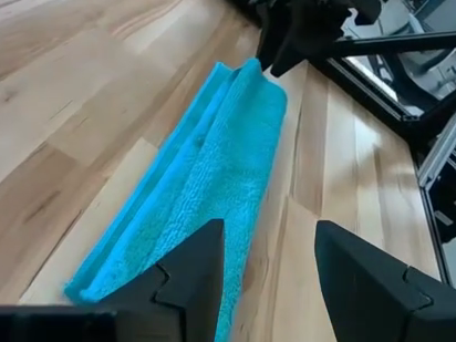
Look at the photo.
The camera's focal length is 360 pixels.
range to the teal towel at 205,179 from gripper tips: 0.169 meters
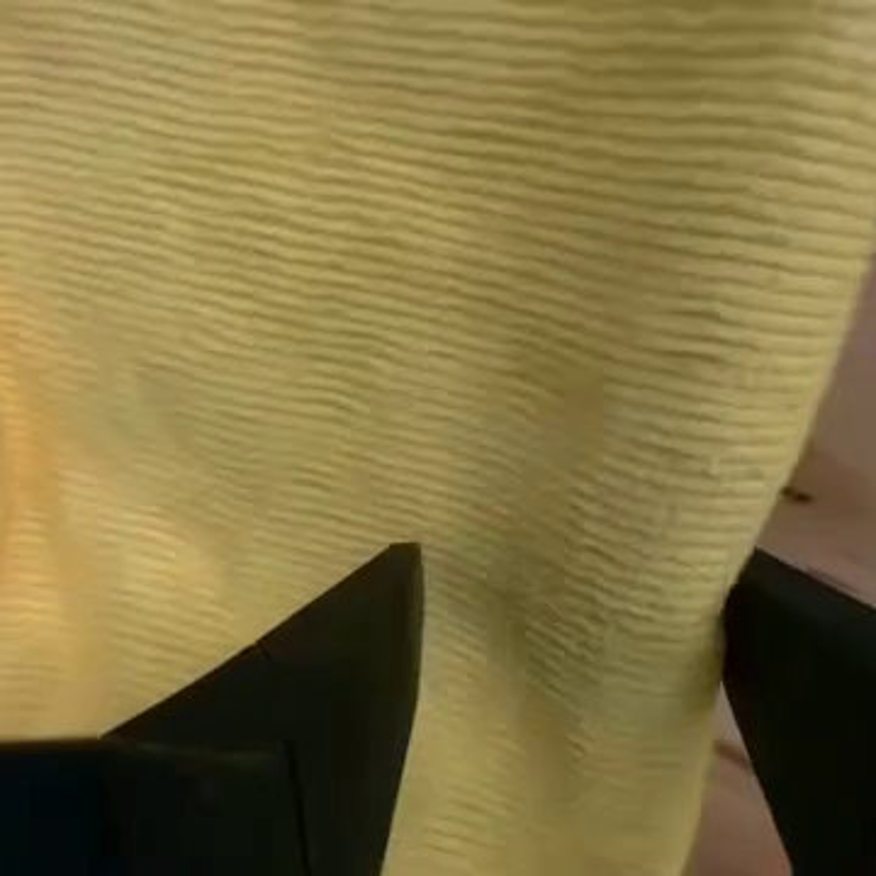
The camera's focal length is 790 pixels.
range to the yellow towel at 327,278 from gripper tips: 0.054 meters
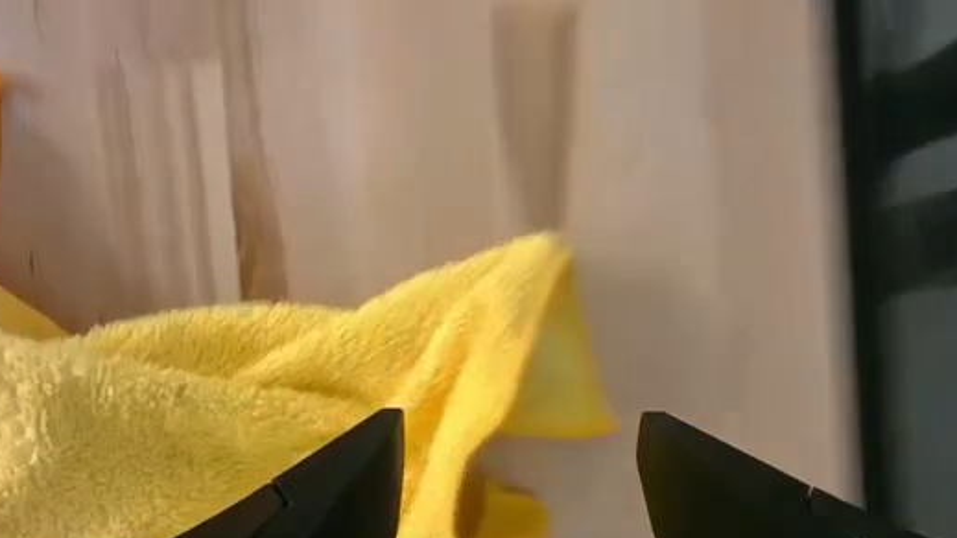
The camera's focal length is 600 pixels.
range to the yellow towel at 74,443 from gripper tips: 0.138 meters
